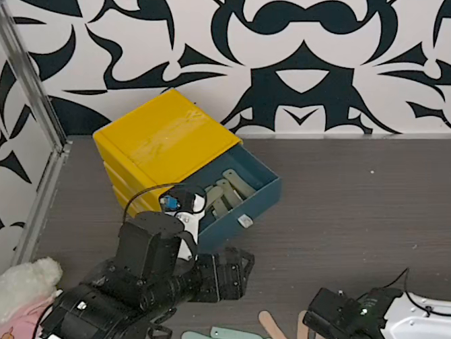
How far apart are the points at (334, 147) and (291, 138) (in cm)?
11.0
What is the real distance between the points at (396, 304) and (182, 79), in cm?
73.3
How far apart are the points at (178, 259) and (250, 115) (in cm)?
69.5
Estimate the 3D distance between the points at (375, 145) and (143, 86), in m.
0.568
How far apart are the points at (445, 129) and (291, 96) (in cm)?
40.0
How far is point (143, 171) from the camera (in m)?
0.869
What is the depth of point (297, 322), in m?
0.929
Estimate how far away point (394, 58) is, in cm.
110.7
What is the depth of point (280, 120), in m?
1.224
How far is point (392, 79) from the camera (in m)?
1.160
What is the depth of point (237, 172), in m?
0.947
